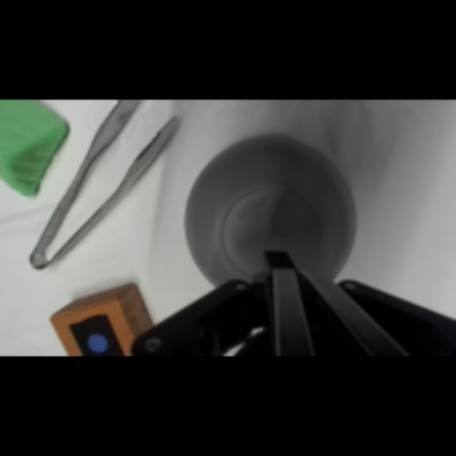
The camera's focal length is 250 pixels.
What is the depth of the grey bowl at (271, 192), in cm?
21.5
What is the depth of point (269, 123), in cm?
24.0
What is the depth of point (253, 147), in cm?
20.8
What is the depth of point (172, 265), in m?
0.28
